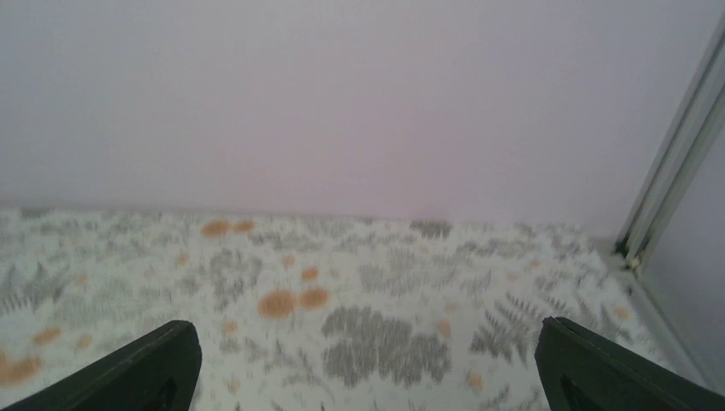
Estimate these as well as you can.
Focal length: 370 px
The range from the camera to the point at [376, 170] is 480 millimetres.
The segment joining the point at [88, 383] and the point at [300, 253] has a length of 405 millimetres.
The z-distance from the camera to the point at [89, 271] is 454 millimetres.
From the viewpoint of this photo, the point at [88, 383] is 63 millimetres away.
In the depth comparison of the point at [132, 31] and the point at [50, 224], the closer one is the point at [132, 31].
